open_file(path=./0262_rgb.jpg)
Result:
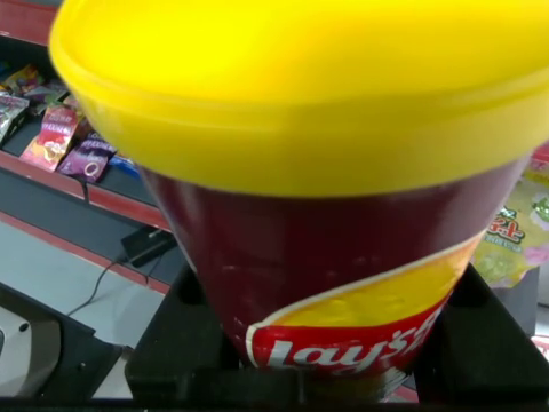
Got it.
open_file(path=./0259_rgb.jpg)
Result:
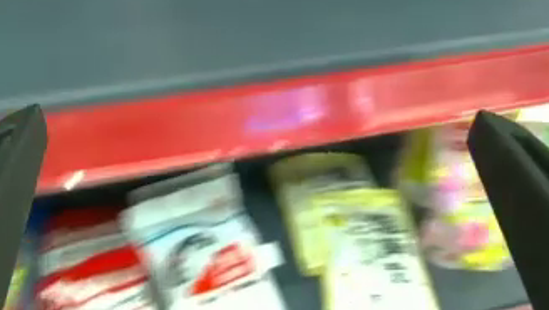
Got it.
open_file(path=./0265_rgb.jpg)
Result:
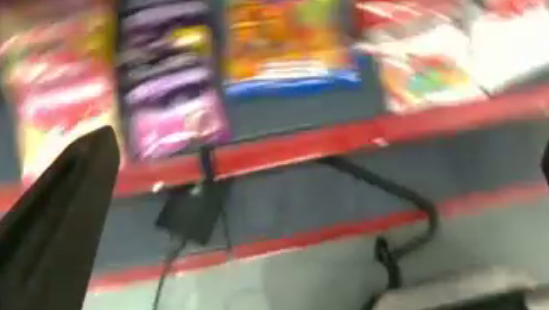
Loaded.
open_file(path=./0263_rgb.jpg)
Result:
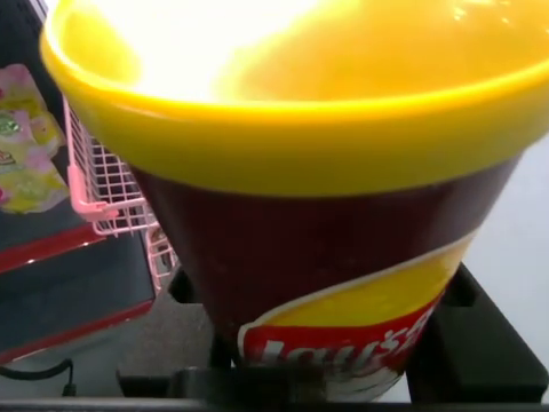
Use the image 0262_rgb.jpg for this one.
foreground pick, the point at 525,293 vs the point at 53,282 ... the point at 525,293
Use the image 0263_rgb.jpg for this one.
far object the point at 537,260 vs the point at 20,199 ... the point at 537,260
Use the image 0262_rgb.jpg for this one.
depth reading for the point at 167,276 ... 1118 mm
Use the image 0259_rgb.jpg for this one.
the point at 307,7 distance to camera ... 352 mm
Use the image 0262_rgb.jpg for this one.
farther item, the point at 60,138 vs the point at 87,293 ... the point at 87,293
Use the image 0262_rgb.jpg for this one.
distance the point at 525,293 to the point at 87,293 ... 1187 mm
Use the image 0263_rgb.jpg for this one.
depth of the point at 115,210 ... 487 mm
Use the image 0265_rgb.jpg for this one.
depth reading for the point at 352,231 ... 1036 mm
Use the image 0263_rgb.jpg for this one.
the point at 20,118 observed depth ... 571 mm
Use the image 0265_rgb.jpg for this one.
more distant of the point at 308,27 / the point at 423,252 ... the point at 423,252
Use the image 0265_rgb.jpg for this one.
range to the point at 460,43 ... 682 mm
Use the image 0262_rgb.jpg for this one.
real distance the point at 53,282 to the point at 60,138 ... 626 mm
